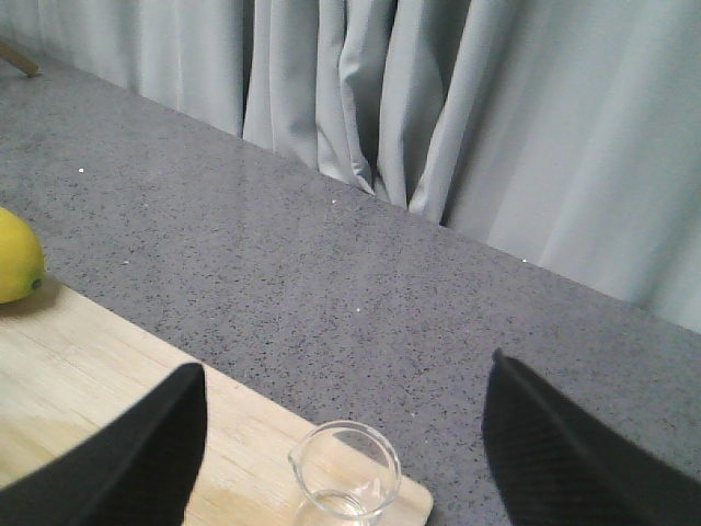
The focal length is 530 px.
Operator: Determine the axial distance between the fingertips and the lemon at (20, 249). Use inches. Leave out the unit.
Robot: 9.2
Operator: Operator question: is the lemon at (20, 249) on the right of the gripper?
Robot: no
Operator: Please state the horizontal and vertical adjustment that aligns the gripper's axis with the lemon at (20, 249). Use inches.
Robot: 8.4 left, 2.0 down
